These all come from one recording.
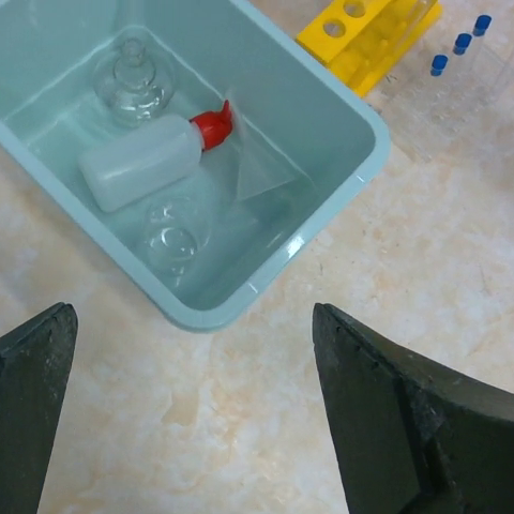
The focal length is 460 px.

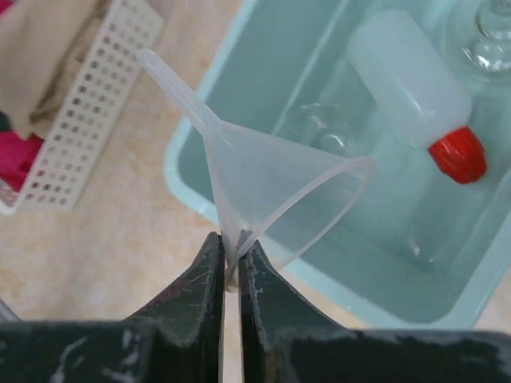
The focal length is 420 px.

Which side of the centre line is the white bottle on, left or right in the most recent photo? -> right
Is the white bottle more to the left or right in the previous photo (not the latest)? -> left
